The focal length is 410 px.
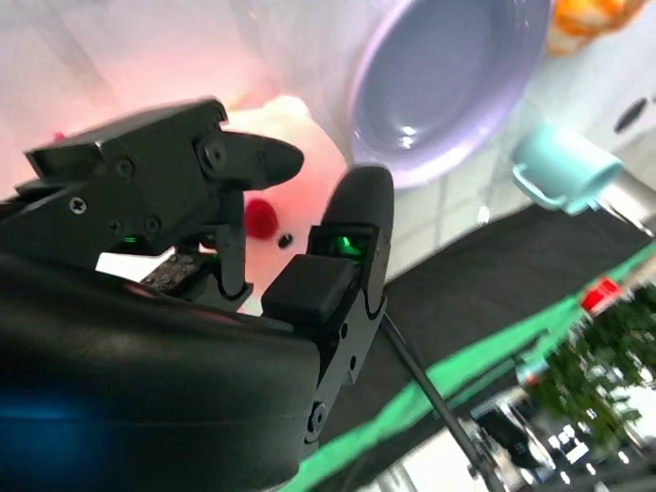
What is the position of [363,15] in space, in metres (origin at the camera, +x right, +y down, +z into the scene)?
(0.022, -0.160, 0.276)

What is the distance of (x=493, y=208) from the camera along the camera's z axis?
1.917ft

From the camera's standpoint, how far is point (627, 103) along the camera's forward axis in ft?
1.809

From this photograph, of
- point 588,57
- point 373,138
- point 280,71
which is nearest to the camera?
point 280,71

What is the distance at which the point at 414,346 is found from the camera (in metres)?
0.835

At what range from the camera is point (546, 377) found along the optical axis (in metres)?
3.406

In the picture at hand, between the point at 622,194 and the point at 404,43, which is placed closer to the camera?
the point at 404,43

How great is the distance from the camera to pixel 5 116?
0.656 feet

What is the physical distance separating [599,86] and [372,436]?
28.11 inches

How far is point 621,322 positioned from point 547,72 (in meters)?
3.495

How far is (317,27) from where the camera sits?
263 mm

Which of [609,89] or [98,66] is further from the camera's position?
[609,89]

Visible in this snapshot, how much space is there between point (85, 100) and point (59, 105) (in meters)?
0.012

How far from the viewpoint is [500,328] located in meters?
0.848

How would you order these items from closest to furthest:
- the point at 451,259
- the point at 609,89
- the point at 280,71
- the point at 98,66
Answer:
the point at 98,66, the point at 280,71, the point at 609,89, the point at 451,259

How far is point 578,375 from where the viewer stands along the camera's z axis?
10.618 feet

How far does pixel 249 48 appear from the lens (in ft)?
0.814

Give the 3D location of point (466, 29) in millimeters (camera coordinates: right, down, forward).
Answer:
(105, -170, 310)

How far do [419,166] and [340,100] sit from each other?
108 mm

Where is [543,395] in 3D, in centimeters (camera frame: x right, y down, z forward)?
(183.7, 126.2, 345.6)

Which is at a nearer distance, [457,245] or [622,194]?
[457,245]

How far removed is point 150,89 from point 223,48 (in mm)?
50

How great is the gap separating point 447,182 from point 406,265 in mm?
155
